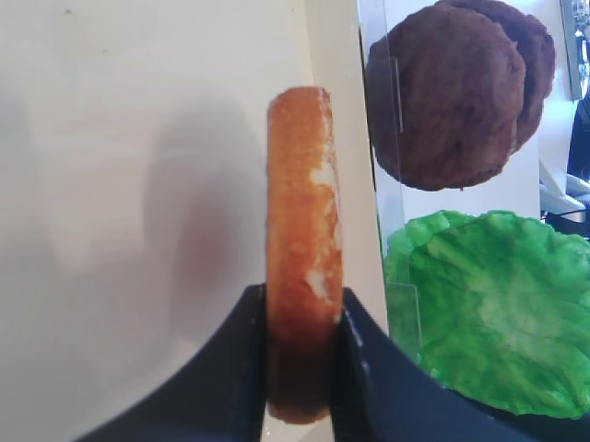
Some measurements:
From where this photo was taken, how far away is the spot at (151, 330)? Answer: 0.164 meters, roughly.
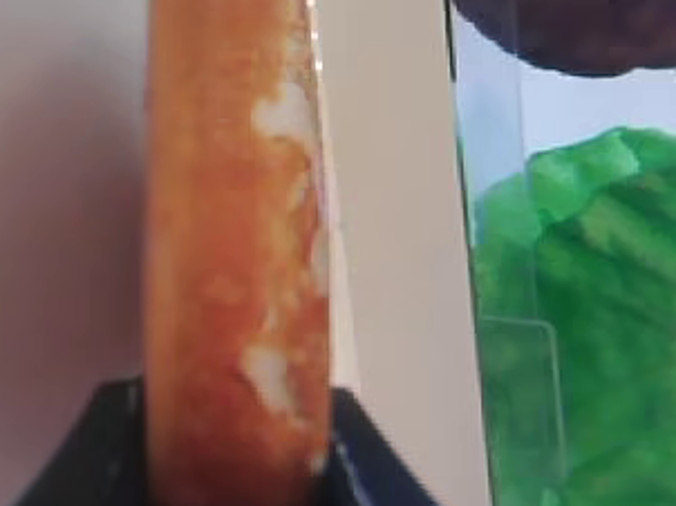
From where this photo was taken, how far away is the spot at (395, 148)? Answer: 0.222 meters, roughly.
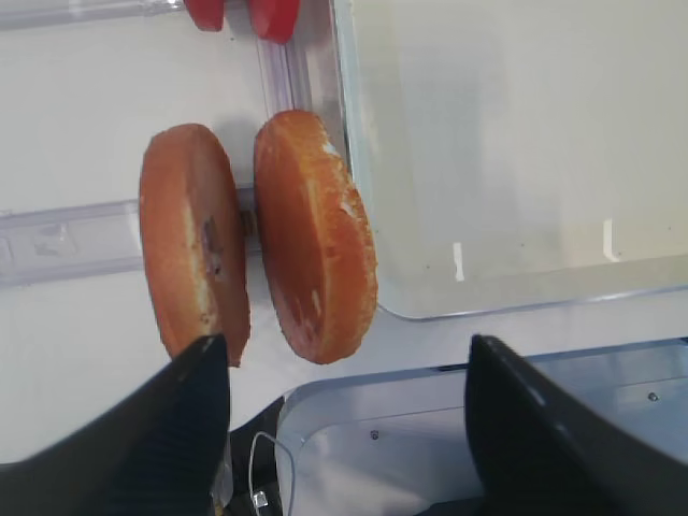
From where this photo was taken, how far away is the spot at (368, 131)? Answer: 0.256 meters, roughly.
